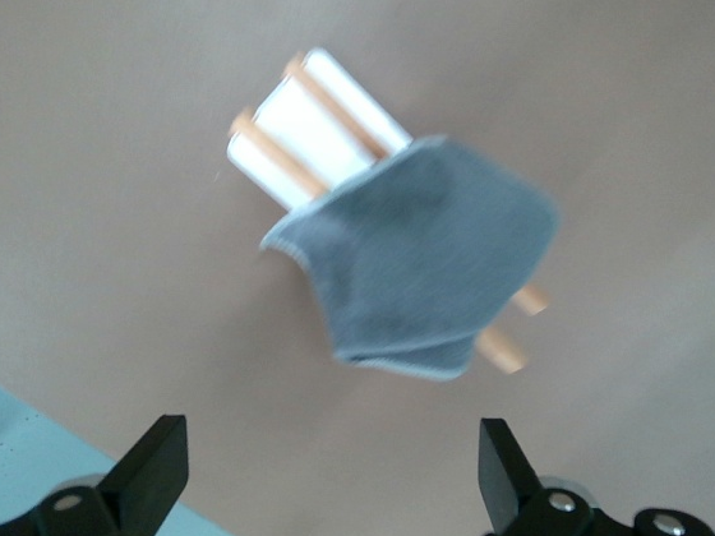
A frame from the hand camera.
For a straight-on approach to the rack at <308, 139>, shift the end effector 3.7 cm to the left and 12.1 cm up.
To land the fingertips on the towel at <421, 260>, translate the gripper 4.2 cm to the right, 3.9 cm up and 13.1 cm forward.
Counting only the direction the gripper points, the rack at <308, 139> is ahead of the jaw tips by 23.5 cm.
